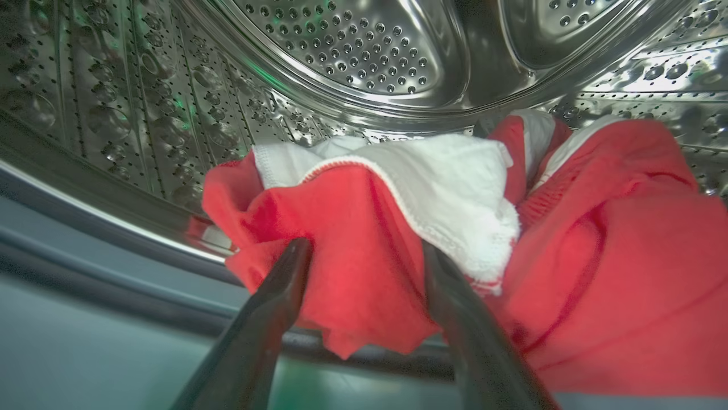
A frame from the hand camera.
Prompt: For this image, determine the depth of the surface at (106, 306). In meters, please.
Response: Approx. 0.106 m.

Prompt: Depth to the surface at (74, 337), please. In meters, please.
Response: Approx. 0.094 m.

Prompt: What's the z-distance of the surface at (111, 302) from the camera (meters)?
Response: Approx. 0.108 m.

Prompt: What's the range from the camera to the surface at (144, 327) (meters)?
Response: Approx. 0.109 m.

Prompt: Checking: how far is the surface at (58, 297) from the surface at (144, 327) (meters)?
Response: Approx. 0.032 m.

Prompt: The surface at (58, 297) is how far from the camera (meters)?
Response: Approx. 0.097 m.

